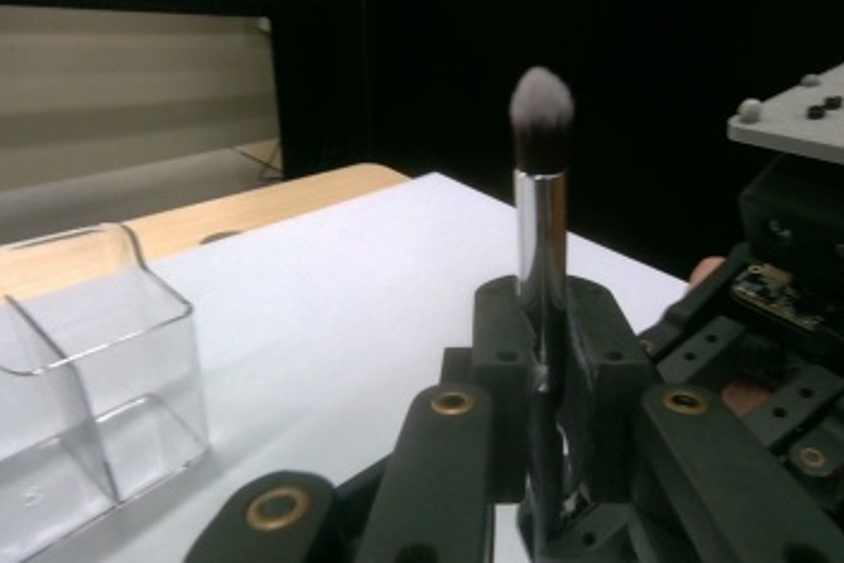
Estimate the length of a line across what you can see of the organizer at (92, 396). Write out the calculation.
Physical size: about 12.0 cm
Edges: (94, 228), (94, 518)
Apparent size = 518 - 228 = 290 px
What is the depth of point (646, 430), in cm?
6.9
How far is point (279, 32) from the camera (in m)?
1.187
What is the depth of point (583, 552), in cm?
11.4
